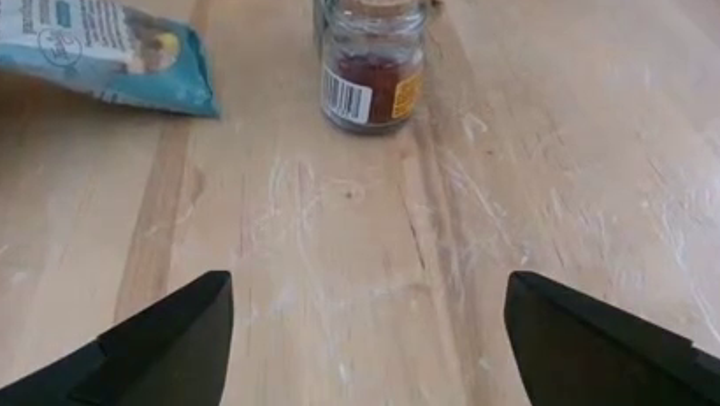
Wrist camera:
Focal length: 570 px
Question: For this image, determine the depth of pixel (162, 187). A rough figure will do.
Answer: It's about 22cm away.

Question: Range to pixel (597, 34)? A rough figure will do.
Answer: Around 32cm.

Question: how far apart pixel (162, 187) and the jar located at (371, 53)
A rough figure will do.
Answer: Roughly 10cm.

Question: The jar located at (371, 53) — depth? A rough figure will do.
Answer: 22cm or so.

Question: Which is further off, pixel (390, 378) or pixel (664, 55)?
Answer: I'd go with pixel (664, 55).

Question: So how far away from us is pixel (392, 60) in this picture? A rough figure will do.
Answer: It's about 22cm away.

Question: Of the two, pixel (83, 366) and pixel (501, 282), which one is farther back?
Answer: Pixel (501, 282) is deeper.

